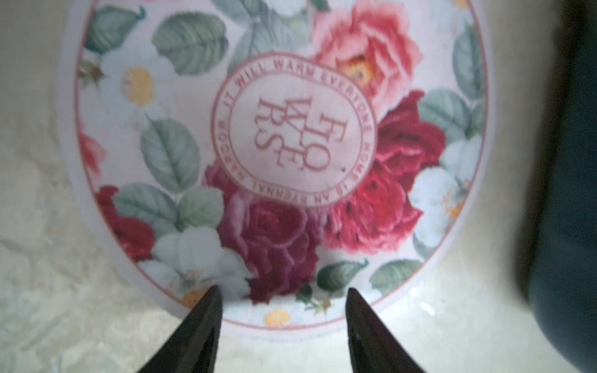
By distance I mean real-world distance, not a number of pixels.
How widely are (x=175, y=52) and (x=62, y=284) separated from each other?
0.11 m

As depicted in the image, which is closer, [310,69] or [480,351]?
[310,69]

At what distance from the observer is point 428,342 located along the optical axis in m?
0.11

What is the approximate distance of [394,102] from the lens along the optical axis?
0.294 feet

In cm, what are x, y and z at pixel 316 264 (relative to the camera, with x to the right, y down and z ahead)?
(1.0, 3.3, 9.1)

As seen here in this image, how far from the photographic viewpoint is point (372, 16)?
8.3cm

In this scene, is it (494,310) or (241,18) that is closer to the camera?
(241,18)

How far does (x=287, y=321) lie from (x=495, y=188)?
0.12 metres

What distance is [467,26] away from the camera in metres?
0.09

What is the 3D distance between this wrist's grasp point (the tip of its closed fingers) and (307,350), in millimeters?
28

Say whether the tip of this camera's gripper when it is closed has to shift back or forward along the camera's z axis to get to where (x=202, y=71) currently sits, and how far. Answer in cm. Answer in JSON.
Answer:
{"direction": "back", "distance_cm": 1.9}

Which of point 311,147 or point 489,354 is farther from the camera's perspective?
point 489,354

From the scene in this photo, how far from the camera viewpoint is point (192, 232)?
0.08 metres

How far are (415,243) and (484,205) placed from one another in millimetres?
38

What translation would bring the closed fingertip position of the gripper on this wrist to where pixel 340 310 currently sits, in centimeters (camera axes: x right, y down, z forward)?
(2.2, 0.5, 0.2)

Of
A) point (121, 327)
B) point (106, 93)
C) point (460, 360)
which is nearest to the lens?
point (106, 93)

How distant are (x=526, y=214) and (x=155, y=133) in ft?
0.56

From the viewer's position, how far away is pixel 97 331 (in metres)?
0.10

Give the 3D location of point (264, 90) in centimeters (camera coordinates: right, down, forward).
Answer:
(-1.1, -3.3, 8.1)

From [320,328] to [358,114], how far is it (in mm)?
94

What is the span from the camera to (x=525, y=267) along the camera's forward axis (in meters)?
0.11

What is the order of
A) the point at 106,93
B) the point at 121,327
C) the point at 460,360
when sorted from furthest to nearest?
the point at 460,360, the point at 121,327, the point at 106,93

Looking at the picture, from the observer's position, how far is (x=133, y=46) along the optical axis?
76 mm

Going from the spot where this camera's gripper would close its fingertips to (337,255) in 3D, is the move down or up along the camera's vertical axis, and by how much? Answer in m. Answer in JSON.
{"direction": "up", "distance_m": 0.021}

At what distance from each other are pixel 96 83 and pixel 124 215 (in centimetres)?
4.5

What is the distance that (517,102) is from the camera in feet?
0.31

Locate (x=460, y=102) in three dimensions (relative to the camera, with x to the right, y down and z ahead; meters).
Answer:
(0.074, -0.033, 0.092)
